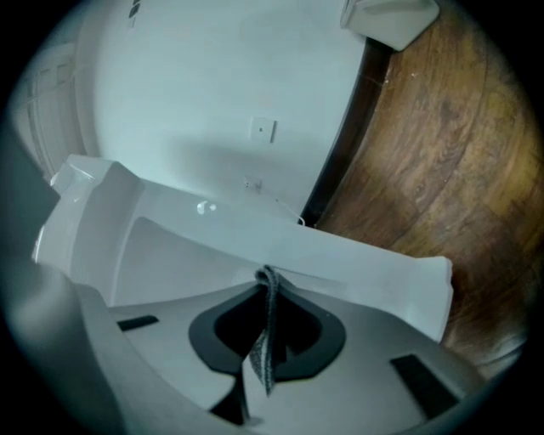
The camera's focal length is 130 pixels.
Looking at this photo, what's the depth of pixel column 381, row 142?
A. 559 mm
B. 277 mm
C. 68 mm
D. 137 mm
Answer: B.
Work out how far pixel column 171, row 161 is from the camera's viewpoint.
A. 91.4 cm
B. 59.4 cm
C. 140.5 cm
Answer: B.
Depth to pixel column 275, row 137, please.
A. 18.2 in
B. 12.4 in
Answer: A.
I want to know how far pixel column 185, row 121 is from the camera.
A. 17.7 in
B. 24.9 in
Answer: A.
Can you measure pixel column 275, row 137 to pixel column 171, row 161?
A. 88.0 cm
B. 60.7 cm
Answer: B.
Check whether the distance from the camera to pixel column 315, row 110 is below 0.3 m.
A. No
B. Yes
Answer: A.
